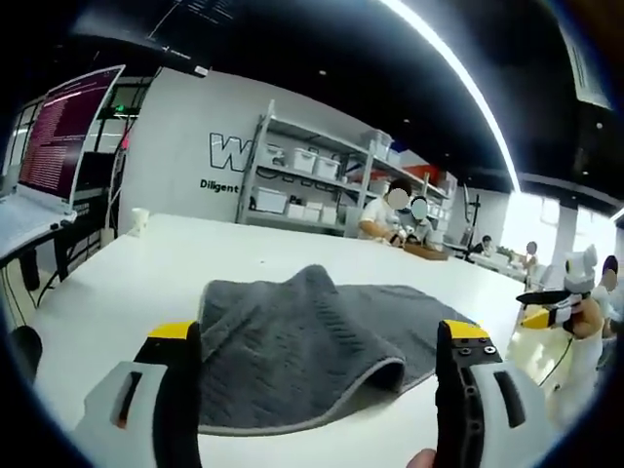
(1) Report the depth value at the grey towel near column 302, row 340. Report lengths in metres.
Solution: 0.27
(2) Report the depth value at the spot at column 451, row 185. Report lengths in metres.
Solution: 4.23
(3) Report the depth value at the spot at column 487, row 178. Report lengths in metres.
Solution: 3.95
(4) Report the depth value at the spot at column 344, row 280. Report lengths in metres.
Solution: 0.59
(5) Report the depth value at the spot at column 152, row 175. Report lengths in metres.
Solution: 1.90
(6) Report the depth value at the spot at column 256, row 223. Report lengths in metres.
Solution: 2.65
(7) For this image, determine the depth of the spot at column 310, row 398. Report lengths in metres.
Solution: 0.17
